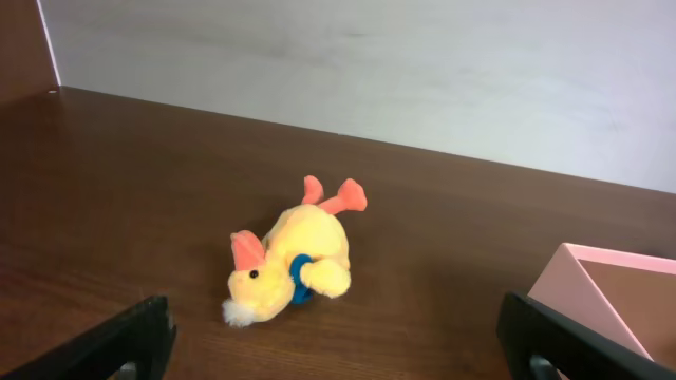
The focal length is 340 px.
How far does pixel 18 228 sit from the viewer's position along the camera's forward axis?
31.7cm

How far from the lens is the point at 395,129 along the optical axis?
0.61 m

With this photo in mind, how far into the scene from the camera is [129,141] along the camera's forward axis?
488 mm

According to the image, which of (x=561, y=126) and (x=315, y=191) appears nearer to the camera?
(x=315, y=191)

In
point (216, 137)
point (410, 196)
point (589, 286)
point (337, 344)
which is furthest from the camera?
point (216, 137)

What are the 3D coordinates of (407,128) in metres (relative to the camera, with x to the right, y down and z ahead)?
(0.119, -0.111, 0.607)

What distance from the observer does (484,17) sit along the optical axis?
511 mm

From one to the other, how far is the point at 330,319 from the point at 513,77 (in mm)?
486

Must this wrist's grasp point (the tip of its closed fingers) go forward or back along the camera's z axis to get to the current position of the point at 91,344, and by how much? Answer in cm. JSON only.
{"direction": "back", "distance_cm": 2.9}

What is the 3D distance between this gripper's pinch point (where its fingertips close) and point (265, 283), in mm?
175

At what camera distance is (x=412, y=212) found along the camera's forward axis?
0.44 metres

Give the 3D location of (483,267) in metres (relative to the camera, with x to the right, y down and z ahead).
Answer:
(0.154, 0.082, 0.367)

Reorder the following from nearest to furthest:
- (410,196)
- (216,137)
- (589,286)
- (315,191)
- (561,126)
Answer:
1. (589,286)
2. (315,191)
3. (410,196)
4. (216,137)
5. (561,126)

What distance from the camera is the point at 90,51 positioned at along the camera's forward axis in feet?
1.98

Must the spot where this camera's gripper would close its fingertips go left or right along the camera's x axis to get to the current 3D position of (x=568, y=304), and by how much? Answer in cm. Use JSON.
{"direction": "right", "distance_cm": 15.9}

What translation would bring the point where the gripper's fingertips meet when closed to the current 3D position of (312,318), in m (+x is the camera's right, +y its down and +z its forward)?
(-0.022, 0.071, 0.186)

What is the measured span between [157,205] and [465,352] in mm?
339

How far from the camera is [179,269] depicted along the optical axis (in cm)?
30.4

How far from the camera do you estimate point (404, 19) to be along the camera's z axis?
1.722 ft

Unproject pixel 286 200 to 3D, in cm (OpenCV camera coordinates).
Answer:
(-6.5, 1.1, 42.0)

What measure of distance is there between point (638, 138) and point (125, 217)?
77.0 centimetres

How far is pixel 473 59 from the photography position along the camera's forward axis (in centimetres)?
54.2

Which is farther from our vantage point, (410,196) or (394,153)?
(394,153)

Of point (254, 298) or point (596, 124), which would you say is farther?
point (596, 124)

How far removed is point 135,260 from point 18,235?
112mm

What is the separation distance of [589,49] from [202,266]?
61.7 cm

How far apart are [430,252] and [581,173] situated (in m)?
0.43
